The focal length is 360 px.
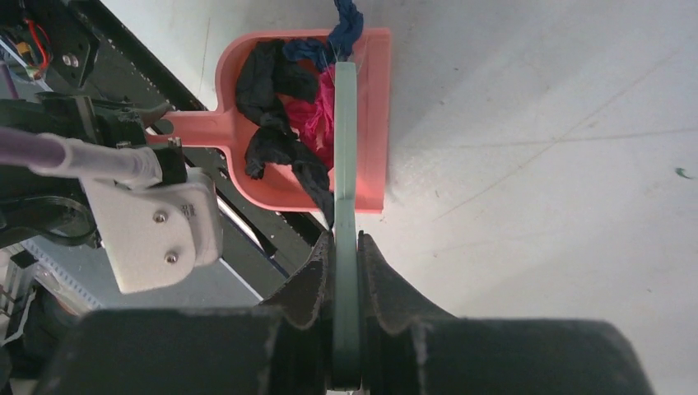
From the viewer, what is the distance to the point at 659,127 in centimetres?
22.2

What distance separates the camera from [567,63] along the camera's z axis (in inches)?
8.81

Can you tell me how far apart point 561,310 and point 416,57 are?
247 millimetres

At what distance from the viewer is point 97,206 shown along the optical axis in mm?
134

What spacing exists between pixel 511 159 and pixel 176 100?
31.5cm

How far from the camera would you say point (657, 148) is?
0.746ft

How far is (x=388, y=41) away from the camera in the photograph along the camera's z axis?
0.776 ft

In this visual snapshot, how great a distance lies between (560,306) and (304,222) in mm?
247

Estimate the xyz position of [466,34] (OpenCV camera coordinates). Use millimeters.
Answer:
(76, -109, 236)

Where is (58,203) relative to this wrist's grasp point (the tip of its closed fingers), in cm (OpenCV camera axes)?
(-14.3, -1.4, 2.4)

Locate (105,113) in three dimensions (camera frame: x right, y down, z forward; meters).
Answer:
(-0.118, -0.040, 0.169)

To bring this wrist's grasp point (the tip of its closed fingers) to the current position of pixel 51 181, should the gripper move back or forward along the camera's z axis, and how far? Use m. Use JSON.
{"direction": "forward", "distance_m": 0.019}

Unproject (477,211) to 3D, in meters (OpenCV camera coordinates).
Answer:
(0.103, 0.012, 0.292)

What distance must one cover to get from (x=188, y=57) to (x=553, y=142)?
0.314 metres

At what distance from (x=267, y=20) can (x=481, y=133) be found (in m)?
0.188

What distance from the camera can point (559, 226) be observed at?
10.77 inches

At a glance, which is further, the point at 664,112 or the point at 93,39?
the point at 93,39

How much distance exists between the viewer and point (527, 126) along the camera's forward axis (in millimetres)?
249

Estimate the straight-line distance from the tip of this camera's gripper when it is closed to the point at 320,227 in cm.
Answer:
21.4

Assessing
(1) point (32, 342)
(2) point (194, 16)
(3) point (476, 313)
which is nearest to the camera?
(2) point (194, 16)

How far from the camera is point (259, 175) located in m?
0.297

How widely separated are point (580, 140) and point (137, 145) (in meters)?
0.274

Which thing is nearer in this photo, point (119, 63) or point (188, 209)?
point (188, 209)

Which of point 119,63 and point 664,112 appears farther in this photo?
point 119,63

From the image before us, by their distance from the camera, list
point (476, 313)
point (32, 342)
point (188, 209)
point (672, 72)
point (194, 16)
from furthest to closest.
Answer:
1. point (32, 342)
2. point (476, 313)
3. point (194, 16)
4. point (672, 72)
5. point (188, 209)

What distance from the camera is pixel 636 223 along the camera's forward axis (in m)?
0.252

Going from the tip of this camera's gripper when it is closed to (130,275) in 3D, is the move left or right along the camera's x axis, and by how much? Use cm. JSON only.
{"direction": "left", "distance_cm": 9.1}
